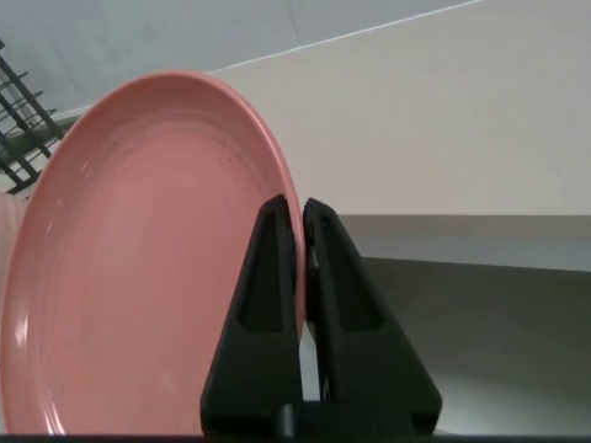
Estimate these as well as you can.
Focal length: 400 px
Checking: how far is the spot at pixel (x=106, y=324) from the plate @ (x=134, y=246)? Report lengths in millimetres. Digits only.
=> 36
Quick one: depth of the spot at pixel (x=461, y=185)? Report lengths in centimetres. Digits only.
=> 27.0
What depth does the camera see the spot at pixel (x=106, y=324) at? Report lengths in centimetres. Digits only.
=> 16.5
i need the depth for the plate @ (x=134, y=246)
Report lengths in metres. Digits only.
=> 0.165
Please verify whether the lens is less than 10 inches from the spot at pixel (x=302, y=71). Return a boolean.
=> False
